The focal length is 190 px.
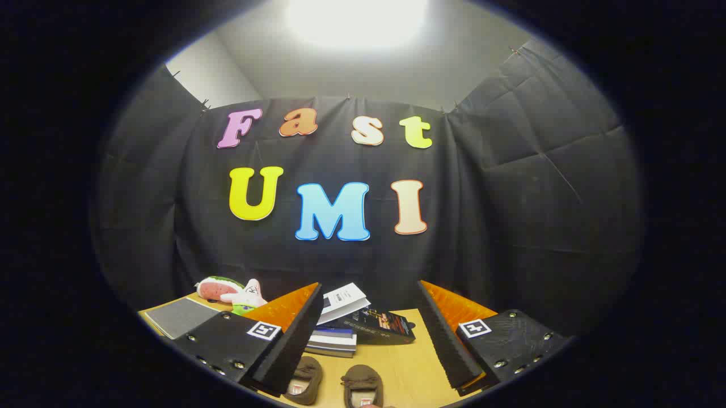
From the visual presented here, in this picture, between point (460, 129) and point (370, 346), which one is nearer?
point (370, 346)

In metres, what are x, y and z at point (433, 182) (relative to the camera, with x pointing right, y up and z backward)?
(0.343, 0.178, -0.928)

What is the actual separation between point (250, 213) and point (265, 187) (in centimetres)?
17.3

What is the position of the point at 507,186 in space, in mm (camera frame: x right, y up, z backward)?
(556, 117, -585)

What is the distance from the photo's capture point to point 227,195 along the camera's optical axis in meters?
0.82

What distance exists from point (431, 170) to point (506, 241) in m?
0.56

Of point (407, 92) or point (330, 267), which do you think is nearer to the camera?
point (330, 267)

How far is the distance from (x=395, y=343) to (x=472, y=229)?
2.185 ft

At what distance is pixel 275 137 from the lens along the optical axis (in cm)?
91.8

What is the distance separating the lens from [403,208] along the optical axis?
89.9 cm

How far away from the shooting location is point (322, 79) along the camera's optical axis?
112.4cm

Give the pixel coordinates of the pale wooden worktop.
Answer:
(397,362)

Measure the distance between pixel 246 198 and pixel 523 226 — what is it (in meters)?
1.26

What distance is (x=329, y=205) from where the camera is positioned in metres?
0.87

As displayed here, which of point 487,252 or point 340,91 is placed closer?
point 487,252

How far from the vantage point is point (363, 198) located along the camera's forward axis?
2.927 feet

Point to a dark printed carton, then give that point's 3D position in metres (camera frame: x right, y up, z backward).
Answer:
(380, 327), at (0.034, -0.382, -0.435)

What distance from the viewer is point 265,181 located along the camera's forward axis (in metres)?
0.86

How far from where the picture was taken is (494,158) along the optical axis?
0.66m
